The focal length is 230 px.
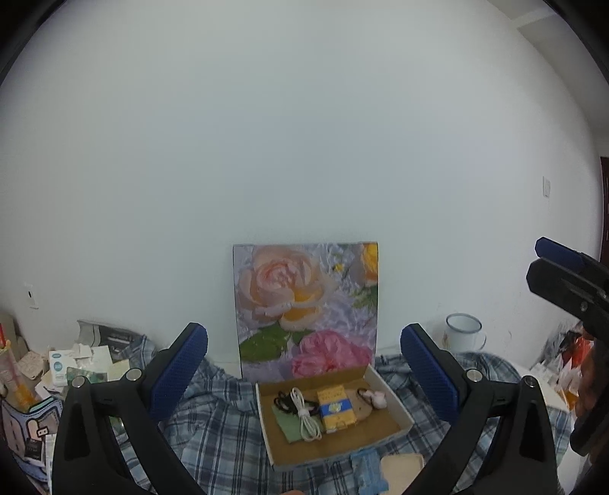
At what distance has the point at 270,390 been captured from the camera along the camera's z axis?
0.401m

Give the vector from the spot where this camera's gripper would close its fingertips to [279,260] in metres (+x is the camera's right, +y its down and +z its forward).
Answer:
(-0.047, -0.027, 0.335)

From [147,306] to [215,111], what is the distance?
0.474m

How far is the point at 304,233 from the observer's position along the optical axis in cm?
48.2

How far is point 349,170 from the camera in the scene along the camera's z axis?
1.532ft

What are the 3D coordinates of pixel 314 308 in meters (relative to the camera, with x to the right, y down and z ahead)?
(0.024, 0.106, 0.468)

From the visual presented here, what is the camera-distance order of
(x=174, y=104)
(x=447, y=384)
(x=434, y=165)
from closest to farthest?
(x=447, y=384)
(x=174, y=104)
(x=434, y=165)

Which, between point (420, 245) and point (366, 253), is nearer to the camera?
point (366, 253)

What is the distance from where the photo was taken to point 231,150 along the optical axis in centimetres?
42.8

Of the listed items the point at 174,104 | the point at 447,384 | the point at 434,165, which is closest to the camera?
the point at 447,384

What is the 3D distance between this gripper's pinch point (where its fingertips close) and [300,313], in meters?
0.345

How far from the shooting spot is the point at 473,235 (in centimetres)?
54.8

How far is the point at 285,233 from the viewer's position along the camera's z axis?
477 millimetres

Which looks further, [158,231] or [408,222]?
[408,222]

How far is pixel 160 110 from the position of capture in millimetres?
378

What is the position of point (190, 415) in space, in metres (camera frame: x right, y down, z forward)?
(-0.206, 0.291, 0.317)

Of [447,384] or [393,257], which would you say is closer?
[447,384]

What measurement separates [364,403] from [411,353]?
369mm

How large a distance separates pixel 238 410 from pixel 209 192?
43.7cm

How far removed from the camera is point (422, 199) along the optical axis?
50.2 centimetres

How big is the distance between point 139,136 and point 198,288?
1.264 feet

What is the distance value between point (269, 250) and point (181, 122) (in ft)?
1.139

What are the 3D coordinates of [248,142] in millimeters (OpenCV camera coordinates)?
(-112, -232, 429)

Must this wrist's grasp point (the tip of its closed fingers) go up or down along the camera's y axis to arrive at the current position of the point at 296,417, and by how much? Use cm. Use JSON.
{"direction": "down", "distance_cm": 25.6}

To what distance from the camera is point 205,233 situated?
45.6cm

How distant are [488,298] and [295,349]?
66.2 centimetres

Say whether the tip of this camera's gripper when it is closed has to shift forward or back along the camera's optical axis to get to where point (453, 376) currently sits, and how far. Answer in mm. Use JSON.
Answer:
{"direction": "back", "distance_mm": 69}
